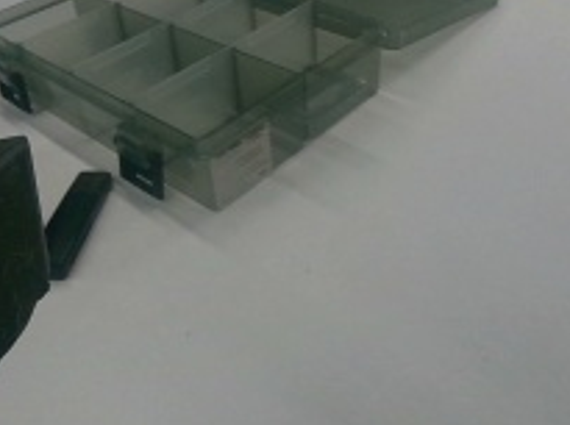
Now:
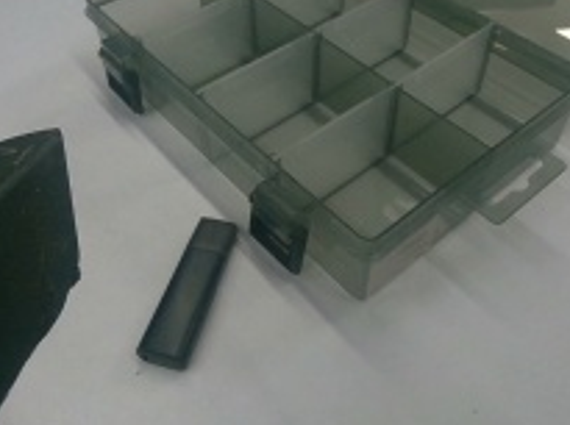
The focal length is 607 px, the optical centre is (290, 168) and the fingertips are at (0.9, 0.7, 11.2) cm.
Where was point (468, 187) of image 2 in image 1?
[286, 107]
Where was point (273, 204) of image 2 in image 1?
[132, 140]
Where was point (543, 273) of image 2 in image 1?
[364, 173]
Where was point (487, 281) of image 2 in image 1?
[321, 185]
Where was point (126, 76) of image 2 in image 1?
[12, 78]
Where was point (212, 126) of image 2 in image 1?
[78, 91]
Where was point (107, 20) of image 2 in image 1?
out of view
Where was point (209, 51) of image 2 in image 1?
[84, 46]
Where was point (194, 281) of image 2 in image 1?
[73, 214]
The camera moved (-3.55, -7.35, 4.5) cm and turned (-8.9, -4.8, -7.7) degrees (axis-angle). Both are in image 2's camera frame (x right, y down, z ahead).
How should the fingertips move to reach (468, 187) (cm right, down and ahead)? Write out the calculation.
Same point in image 1: (286, 107)
Lens distortion: small
Without the rotation = (286, 107) rotated by (8.9, 4.8, 7.7) degrees = (352, 13)
Parallax in y = 13 - 187 = -174 px
Pixels from centre = 13 - 168 = -155 px
Depth = (focal length · move down - pixels from centre · move ahead) / parallax = (607 · (-7.35) - (-155) · 4.5) / (-174) = (-4461.45 - (-697.5)) / (-174) = -3763.95 / (-174) = 21.6 cm
Right of the camera = (x - centre x) · depth / focal length = (468 - 290) · 21.6 / 607 = 6.3 cm
Down from the camera = (y - centre y) · depth / focal length = (187 - 168) · 21.6 / 607 = 0.7 cm
From the fingertips = (right, down, depth) - fingertips = (6.3, 0.7, 21.6) - (0.9, 0.7, 11.2) = (5.4, 0.0, 10.4) cm
Between the fingers? no
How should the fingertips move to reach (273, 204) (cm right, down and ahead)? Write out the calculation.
Same point in image 1: (132, 140)
Lens distortion: small
Without the rotation = (132, 140) rotated by (8.9, 4.8, 7.7) degrees = (194, 28)
Parallax in y = 28 - 204 = -176 px
Pixels from centre = 28 - 168 = -140 px
Depth = (focal length · move down - pixels from centre · move ahead) / parallax = (607 · (-7.35) - (-140) · 4.5) / (-176) = (-4461.45 - (-630)) / (-176) = -3831.45 / (-176) = 21.8 cm
Right of the camera = (x - centre x) · depth / focal length = (273 - 290) · 21.8 / 607 = -0.6 cm
Down from the camera = (y - centre y) · depth / focal length = (204 - 168) · 21.8 / 607 = 1.3 cm
From the fingertips = (right, down, depth) - fingertips = (-0.6, 1.3, 21.8) - (0.9, 0.7, 11.2) = (-1.5, 0.6, 10.6) cm
Between the fingers? no
